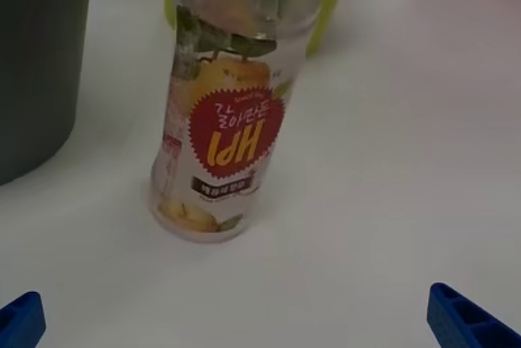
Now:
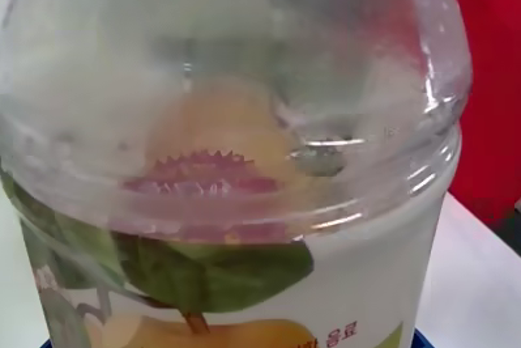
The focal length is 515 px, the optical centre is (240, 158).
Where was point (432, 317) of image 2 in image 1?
out of view
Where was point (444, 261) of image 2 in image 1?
out of view
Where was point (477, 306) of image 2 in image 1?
out of view
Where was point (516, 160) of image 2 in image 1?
out of view
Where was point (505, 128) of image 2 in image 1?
out of view
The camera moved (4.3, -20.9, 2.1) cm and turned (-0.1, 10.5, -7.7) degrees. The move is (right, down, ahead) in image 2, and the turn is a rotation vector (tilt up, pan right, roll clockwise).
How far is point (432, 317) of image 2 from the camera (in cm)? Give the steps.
Match in image 1: out of view, so can't triangulate
Depth by eye ≈ 58.3 cm
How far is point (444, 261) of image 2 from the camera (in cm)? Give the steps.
Match in image 1: out of view, so can't triangulate
Depth by eye ≈ 66.8 cm
